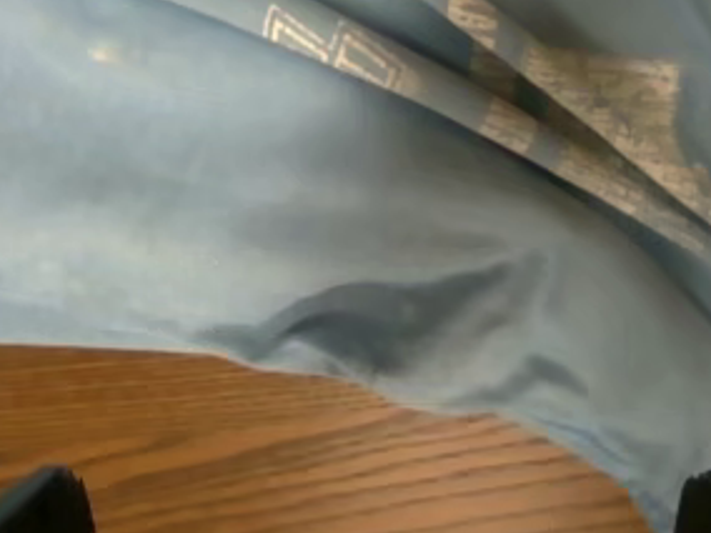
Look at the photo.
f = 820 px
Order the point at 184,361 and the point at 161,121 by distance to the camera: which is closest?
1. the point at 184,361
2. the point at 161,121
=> 2
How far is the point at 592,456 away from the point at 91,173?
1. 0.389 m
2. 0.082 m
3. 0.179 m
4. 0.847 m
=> 3
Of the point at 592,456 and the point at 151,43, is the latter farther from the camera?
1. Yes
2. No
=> 2
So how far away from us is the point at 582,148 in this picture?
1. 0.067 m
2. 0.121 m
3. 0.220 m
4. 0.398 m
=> 3
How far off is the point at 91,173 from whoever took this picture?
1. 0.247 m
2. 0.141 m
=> 1
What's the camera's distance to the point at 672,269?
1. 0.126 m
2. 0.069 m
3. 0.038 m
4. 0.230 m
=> 4
